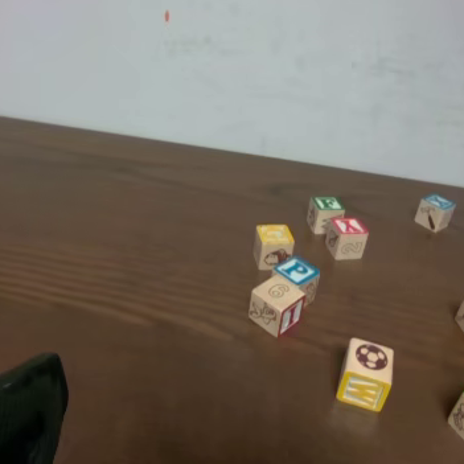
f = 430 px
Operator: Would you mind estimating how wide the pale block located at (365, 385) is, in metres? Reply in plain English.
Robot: Measured across, the pale block located at (365, 385) comes to 0.032 m.
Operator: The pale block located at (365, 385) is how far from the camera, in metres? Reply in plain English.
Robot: Seen from the camera, the pale block located at (365, 385) lies at a depth of 0.271 m.
